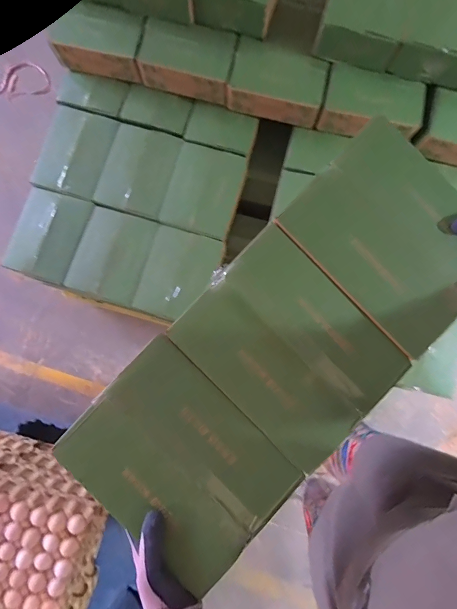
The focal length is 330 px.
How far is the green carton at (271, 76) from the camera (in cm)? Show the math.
Edge pixels: (231, 71), (323, 97)
True span ≈ 27.2 cm
Span in pixels = √((323 − 231)² + (97 − 71)²) = 96 px
Depth = focal length × true span ÷ span in pixels = 330 × 27.2 ÷ 96 = 93.5 cm
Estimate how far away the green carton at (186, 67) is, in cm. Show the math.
Edge pixels: (139, 50), (229, 70)
True span ≈ 27.2 cm
Span in pixels = √((229 − 139)² + (70 − 50)²) = 92 px
Depth = focal length × true span ÷ span in pixels = 330 × 27.2 ÷ 92 = 97.6 cm
